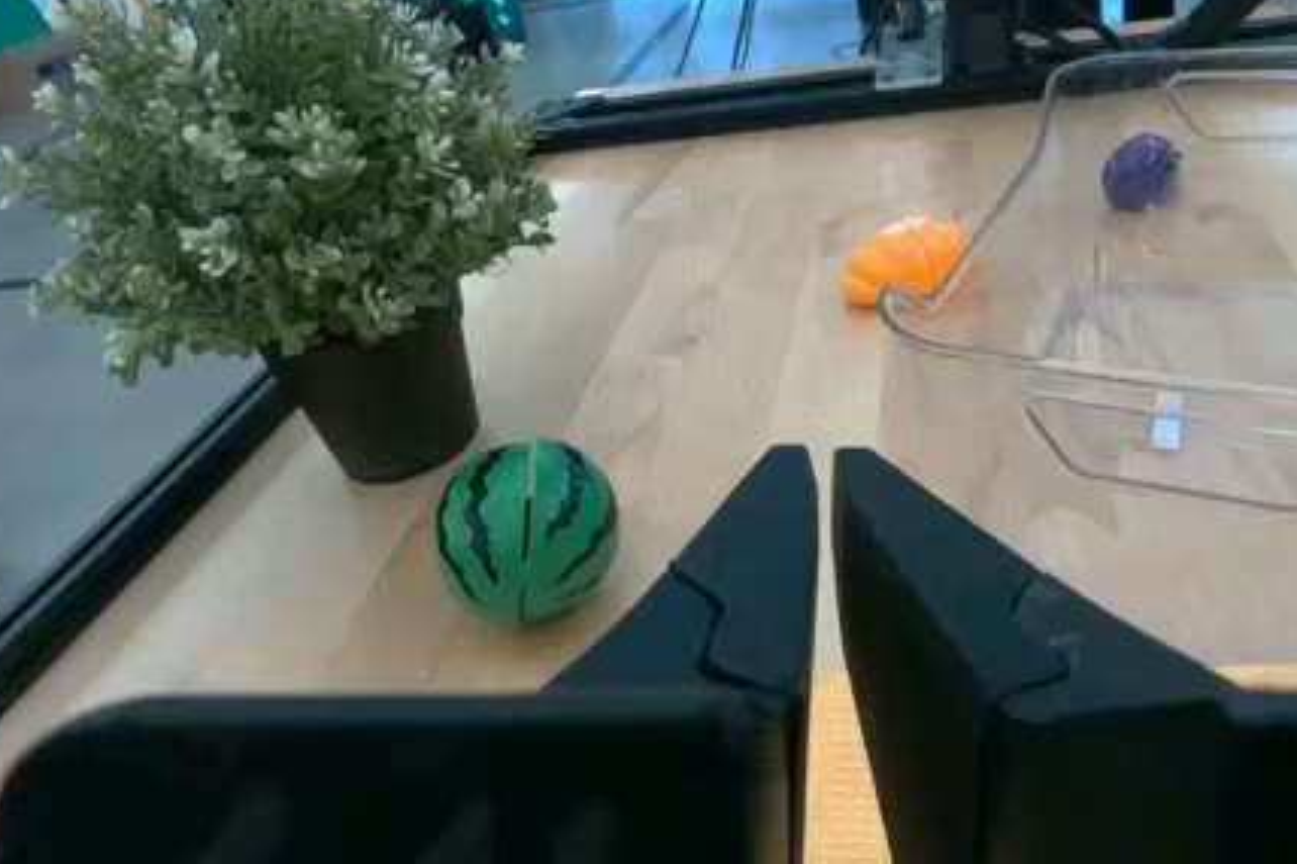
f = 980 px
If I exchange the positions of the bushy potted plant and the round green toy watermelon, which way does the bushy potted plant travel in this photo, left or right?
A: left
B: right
B
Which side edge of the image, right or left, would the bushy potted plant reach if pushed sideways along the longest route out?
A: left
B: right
B
